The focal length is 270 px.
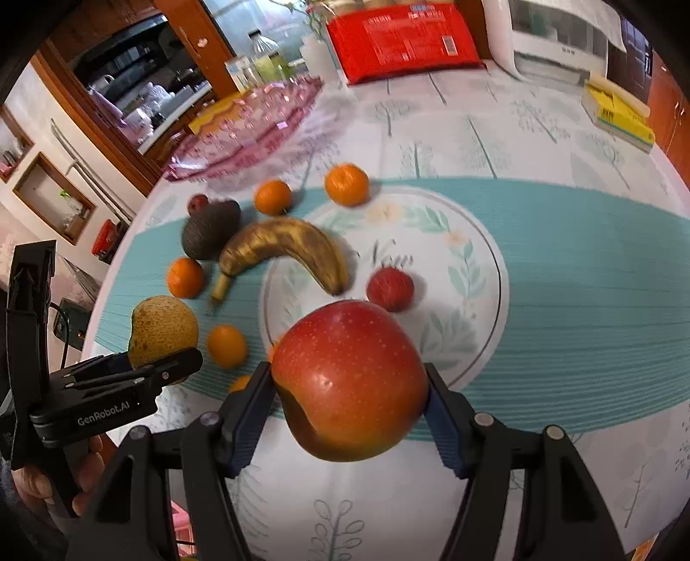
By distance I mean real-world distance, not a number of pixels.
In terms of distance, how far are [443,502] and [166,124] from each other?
5.921ft

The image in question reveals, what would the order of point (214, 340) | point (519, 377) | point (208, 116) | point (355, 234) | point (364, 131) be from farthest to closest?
point (208, 116), point (364, 131), point (355, 234), point (214, 340), point (519, 377)

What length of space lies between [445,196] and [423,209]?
27mm

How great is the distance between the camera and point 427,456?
139 mm

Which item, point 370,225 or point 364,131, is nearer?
point 370,225

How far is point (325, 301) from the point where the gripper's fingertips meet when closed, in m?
0.086

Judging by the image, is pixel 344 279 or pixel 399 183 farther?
pixel 399 183

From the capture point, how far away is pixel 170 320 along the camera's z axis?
0.162 meters

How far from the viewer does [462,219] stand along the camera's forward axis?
0.668 ft

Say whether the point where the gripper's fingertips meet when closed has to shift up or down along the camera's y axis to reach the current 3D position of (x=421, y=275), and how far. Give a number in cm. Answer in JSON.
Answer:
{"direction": "up", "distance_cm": 5.2}

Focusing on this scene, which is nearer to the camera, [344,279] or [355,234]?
[344,279]

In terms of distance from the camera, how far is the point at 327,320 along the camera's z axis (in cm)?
9.8

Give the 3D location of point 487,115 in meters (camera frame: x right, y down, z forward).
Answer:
(0.196, -0.251, 0.261)

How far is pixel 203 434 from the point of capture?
0.065 metres

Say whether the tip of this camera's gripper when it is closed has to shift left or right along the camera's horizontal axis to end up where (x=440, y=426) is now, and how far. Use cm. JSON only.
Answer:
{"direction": "right", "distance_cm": 3.3}

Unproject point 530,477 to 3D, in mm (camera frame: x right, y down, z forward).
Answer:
(59, 58, 54)

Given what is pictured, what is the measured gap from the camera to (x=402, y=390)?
86 mm

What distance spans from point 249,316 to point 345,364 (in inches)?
6.39

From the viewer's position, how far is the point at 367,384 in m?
0.084

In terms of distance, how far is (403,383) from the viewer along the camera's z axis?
8.6cm

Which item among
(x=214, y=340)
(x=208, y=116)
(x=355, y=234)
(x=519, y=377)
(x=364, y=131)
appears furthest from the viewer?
(x=208, y=116)

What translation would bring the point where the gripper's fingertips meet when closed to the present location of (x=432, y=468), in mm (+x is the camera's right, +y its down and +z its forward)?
(53, 71, 5)

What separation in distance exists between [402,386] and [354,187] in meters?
0.184

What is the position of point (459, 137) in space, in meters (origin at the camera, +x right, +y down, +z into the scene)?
(0.135, -0.190, 0.251)

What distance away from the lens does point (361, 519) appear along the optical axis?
0.424 ft

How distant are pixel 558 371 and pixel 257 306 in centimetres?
24.7

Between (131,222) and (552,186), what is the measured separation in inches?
70.95
